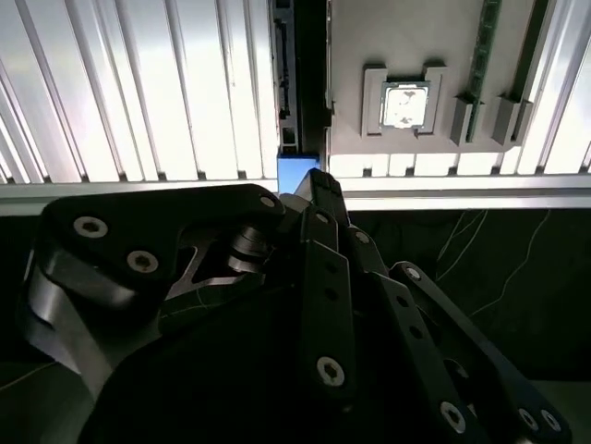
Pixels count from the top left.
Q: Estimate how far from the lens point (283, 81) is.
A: Roughly 15.9 centimetres.
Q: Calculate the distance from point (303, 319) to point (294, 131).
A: That's roughly 11.4 centimetres.
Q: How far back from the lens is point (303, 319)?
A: Looks like 7.3 centimetres.
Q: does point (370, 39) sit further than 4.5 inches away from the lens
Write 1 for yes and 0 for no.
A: 1
